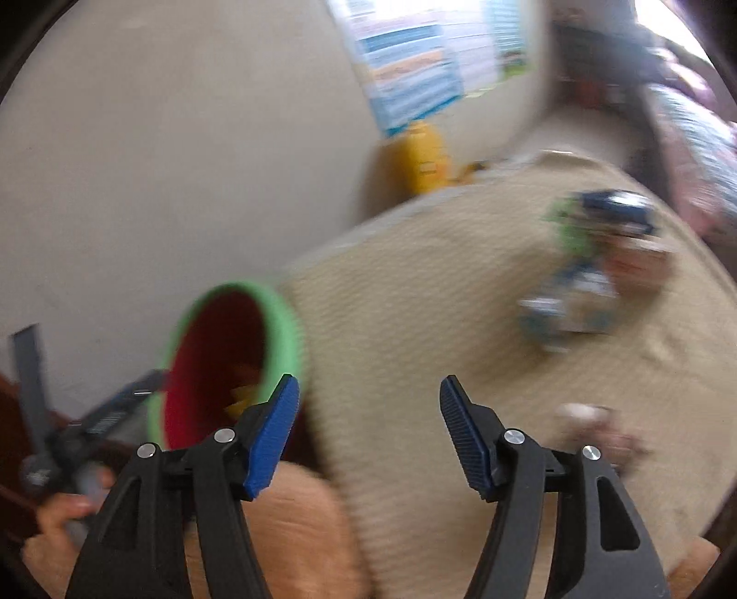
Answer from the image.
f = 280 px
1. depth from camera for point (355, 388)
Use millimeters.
243 millimeters
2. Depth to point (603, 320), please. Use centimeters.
18 centimeters
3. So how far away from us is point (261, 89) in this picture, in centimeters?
37 centimeters
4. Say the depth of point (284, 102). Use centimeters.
42 centimeters
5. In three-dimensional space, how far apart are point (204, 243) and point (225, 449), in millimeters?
508 millimeters
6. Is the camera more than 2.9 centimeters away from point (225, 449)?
yep
